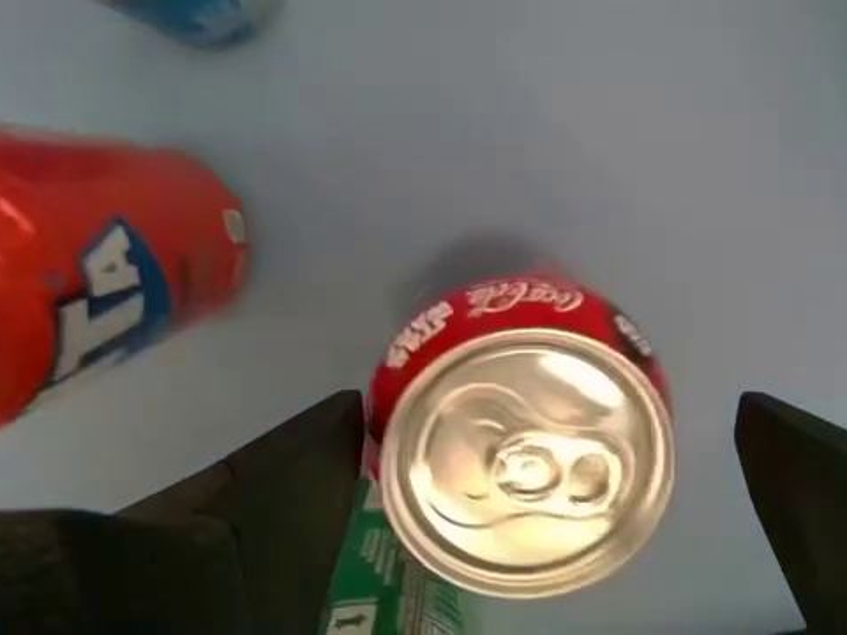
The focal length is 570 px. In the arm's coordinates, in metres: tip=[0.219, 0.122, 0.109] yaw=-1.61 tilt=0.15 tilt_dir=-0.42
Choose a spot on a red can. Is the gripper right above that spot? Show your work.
Red can: pixel (90, 247)
Where the gripper would land: (555, 417)
Gap right in the image: about -0.085 m
Gap up in the image: about 0.033 m
Image right, in the arm's axes = (cos(yaw), sin(yaw)) = (cos(-1.61), sin(-1.61)) = (-0.039, -0.999)
Image up, in the arm's axes = (-sin(yaw), cos(yaw)) = (0.999, -0.039)
Move = gap right * image right + gap up * image up = -0.085 * (-0.039, -0.999) + 0.033 * (0.999, -0.039) = (0.036, 0.084) m
Goal = tip + move = (0.219, 0.122) + (0.036, 0.084) = (0.255, 0.206) m
Length of the move = sqrt(0.036^2 + 0.084^2) = 0.091 m
Lined up (within 0.02 m)? 0.091 >= 0.02, so no
